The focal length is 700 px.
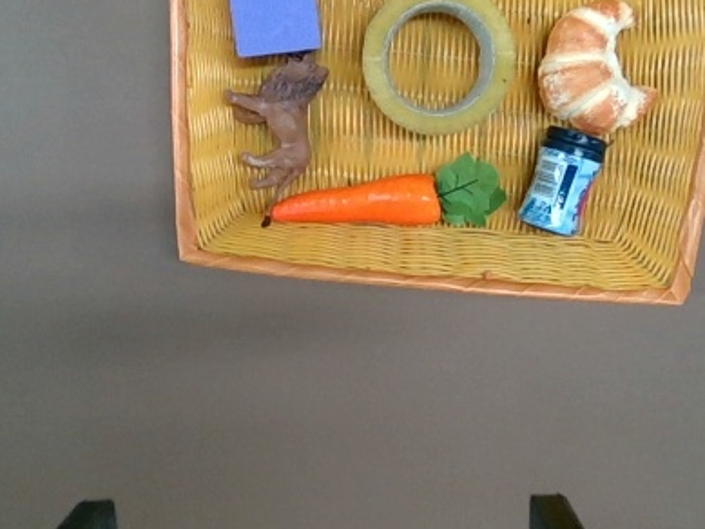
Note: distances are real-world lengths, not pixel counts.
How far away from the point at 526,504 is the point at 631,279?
0.756 ft

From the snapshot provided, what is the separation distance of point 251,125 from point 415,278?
18.0 centimetres

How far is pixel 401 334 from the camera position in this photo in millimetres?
602

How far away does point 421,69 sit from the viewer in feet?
1.822

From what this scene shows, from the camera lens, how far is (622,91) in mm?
515

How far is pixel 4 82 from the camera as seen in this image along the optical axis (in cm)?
57.3

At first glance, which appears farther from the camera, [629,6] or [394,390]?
[394,390]

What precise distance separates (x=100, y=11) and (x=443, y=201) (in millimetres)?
312

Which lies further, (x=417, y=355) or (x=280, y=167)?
(x=417, y=355)

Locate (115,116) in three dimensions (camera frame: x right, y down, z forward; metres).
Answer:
(-0.194, -0.121, 0.575)

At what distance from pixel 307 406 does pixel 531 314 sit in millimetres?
211

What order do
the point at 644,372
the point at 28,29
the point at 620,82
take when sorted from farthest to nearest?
the point at 644,372 → the point at 28,29 → the point at 620,82

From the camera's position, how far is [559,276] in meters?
0.544

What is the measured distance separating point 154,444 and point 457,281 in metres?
0.311

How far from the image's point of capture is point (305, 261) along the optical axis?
0.540m

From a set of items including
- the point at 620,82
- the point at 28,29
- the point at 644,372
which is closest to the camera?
the point at 620,82

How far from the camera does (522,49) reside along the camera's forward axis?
1.797 feet

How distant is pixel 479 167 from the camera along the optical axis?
542 millimetres

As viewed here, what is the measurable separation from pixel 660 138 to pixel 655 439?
0.266 meters

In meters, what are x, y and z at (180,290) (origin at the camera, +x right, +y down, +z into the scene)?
(-0.146, 0.022, 0.603)

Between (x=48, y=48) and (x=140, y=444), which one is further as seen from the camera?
(x=140, y=444)

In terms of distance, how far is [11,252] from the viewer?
1.976ft

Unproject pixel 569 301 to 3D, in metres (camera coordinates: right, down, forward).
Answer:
(0.185, 0.031, 0.591)
